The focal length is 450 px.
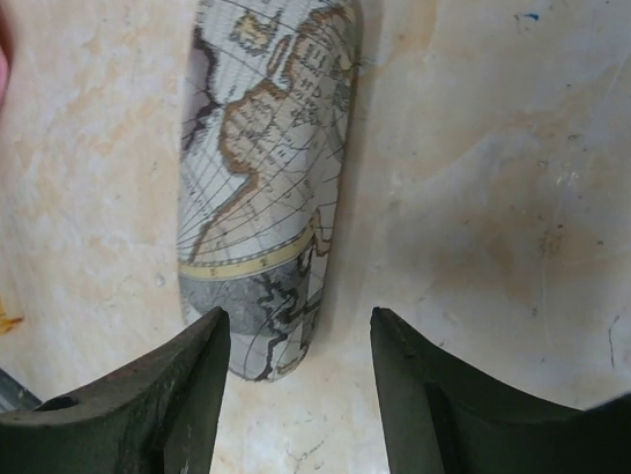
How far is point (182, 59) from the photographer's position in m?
0.22

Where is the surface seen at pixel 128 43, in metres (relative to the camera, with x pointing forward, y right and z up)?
(0.251, -0.103, 0.107)

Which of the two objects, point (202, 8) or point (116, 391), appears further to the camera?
point (202, 8)

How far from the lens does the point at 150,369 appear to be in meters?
0.09

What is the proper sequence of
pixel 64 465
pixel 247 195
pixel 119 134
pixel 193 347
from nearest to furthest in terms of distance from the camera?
pixel 64 465, pixel 193 347, pixel 247 195, pixel 119 134

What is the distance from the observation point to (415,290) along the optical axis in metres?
0.16

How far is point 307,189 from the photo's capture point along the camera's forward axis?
15.4 centimetres

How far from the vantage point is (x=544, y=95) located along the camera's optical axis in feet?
0.42

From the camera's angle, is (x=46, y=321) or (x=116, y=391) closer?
(x=116, y=391)

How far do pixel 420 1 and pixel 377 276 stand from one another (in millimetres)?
94

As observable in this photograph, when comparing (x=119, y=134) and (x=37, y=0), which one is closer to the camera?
(x=119, y=134)

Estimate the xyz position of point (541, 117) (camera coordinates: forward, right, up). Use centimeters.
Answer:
(12.9, 6.4, 3.4)

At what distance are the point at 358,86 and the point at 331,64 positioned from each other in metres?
0.02

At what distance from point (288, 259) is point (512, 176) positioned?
3.03 inches

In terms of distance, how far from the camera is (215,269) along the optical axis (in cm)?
16.9

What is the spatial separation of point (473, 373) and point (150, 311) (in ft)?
0.77

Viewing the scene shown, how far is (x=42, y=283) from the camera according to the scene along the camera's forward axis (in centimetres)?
38.9

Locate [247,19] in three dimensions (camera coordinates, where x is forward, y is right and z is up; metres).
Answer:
(0.146, -0.021, 0.069)

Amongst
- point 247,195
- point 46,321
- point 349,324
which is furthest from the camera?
point 46,321

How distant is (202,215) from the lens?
167 mm

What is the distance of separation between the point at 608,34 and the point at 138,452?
14.1 cm

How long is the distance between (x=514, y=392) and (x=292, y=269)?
0.09 metres

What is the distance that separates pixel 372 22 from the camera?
0.16 m
